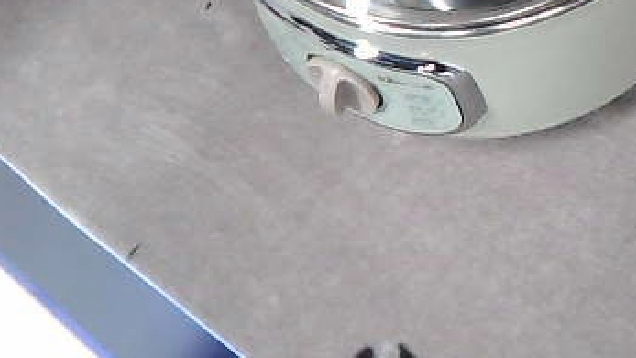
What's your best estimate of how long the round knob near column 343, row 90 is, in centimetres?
Estimated 3.6 cm.

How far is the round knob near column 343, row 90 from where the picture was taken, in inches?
15.0 in, roughly.

